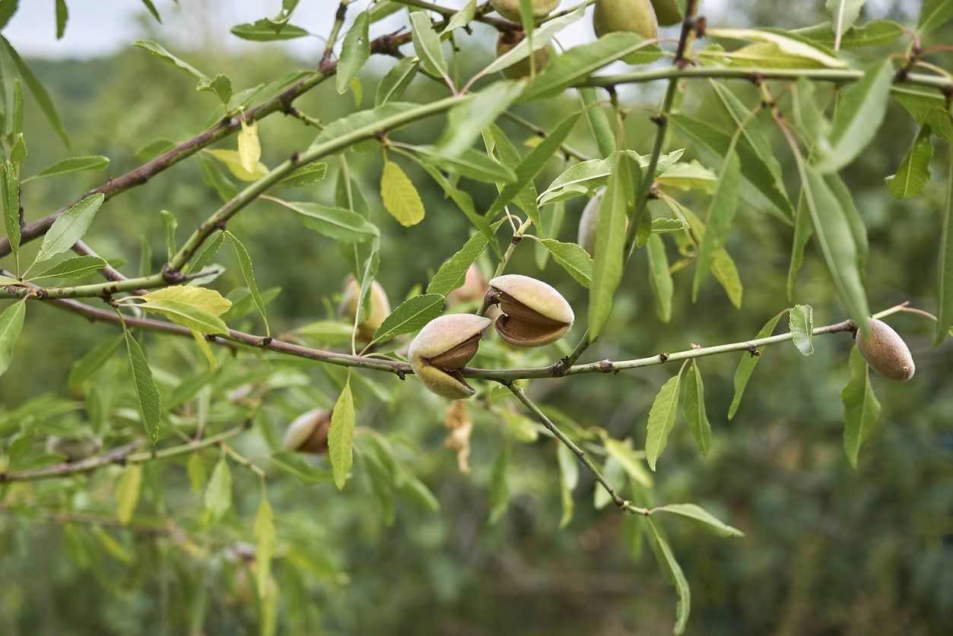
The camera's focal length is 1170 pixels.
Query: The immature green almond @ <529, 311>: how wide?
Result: About 2.8 cm.
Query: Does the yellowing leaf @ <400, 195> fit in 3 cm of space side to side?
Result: Yes.
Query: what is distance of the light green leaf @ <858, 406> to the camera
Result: Approximately 50.8 cm.
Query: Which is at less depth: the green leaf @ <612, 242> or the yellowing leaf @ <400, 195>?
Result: the green leaf
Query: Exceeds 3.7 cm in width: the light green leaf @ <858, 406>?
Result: No.
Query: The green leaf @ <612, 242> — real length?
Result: I'd put the green leaf @ <612, 242> at 6.3 cm.
